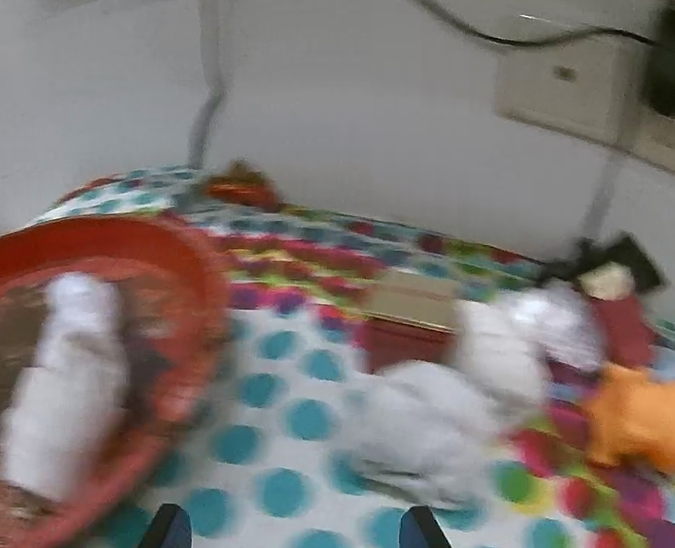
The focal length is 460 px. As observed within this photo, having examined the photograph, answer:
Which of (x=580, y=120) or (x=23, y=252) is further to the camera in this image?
(x=23, y=252)

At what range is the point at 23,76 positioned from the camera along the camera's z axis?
47.6 centimetres

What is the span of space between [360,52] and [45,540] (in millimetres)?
371

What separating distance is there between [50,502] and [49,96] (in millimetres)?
523

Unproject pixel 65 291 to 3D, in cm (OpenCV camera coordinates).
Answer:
(-16.9, 0.3, 25.5)

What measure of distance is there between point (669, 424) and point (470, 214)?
0.228 meters

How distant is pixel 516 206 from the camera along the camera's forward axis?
352 millimetres

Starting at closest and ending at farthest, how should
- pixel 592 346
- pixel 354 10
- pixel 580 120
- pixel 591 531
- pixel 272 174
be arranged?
pixel 591 531
pixel 592 346
pixel 580 120
pixel 354 10
pixel 272 174

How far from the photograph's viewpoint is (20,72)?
0.474 m

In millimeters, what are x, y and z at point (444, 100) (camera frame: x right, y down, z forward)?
(83, -137, 334)

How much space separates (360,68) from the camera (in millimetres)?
348

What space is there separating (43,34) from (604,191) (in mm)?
605

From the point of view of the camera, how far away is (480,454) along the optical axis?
0.601 ft

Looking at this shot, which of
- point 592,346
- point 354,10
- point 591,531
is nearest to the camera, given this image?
point 591,531

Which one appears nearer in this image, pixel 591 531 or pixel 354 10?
pixel 591 531

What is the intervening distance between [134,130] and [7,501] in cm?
40.7

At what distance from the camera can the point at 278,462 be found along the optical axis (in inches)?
7.98

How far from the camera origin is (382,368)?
25.8 centimetres

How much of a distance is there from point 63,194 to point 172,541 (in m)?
0.613

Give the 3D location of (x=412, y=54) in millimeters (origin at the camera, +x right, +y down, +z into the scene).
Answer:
(59, -172, 326)

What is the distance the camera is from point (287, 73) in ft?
1.223

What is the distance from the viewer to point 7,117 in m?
0.526

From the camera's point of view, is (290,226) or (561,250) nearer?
(561,250)
